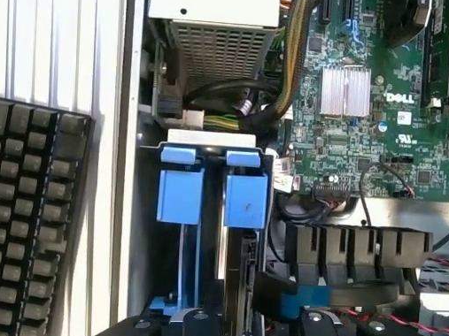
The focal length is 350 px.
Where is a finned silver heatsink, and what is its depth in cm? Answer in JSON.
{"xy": [345, 86], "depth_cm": 30.9}
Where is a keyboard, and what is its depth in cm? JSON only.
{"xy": [13, 156], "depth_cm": 29.7}
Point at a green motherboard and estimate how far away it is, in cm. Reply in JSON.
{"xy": [444, 140], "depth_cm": 32.4}
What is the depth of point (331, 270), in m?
0.243
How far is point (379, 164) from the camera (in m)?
0.312
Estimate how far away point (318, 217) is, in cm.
30.7
